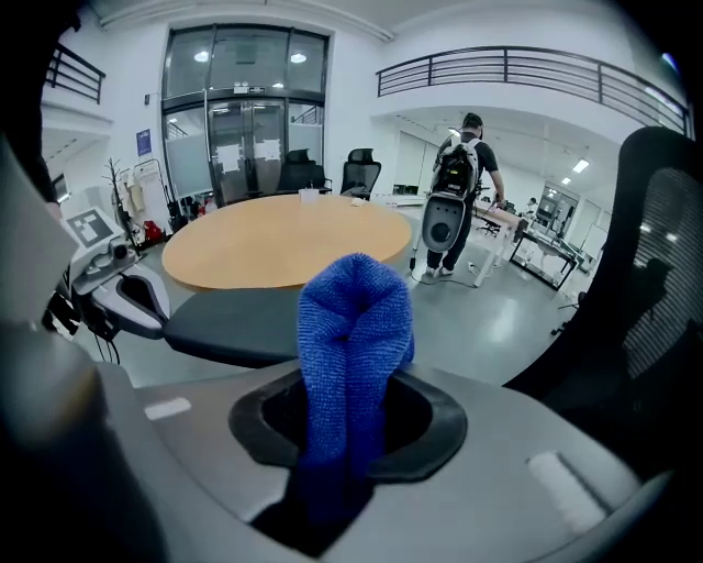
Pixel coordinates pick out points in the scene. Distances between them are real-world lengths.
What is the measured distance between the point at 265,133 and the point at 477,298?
15.886 ft

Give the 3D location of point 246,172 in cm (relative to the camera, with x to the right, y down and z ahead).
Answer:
(-237.3, -235.1, 304.3)

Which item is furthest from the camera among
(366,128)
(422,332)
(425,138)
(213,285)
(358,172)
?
(425,138)

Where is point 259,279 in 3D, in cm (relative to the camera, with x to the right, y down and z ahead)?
(-17.9, 0.8, 30.1)

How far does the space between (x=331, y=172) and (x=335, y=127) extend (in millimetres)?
1147

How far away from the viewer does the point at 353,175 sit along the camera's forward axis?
179.9 centimetres

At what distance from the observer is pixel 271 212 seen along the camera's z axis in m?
0.69

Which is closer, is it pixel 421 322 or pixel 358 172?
pixel 421 322

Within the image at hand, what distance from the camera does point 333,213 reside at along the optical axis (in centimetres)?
68.7

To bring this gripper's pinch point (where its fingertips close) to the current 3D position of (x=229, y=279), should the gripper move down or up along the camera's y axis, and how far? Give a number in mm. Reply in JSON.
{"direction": "up", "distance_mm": 44}

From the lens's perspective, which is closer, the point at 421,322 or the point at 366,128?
the point at 421,322

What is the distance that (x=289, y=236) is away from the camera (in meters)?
0.47

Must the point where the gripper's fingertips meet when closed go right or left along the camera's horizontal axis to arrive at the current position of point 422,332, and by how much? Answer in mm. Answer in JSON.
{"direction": "right", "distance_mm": 518}

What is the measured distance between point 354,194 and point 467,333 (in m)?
1.61

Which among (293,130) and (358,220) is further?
(293,130)

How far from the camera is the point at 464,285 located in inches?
62.65

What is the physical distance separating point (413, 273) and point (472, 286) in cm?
68.9

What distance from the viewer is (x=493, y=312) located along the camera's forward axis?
125.5 centimetres

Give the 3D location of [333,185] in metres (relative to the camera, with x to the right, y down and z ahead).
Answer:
(-0.475, -2.419, 4.113)

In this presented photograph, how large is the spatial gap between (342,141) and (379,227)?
14.354ft

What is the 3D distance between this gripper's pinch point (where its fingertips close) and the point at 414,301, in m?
1.40

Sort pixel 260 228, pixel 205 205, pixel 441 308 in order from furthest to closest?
pixel 205 205 > pixel 441 308 > pixel 260 228

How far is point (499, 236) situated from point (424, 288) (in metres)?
0.88

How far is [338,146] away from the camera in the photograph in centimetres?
358.1

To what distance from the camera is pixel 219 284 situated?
11.22 inches

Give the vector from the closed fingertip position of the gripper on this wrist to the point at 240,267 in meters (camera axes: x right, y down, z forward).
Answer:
(-0.243, -0.071, 0.227)

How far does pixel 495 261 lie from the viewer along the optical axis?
2.13 m
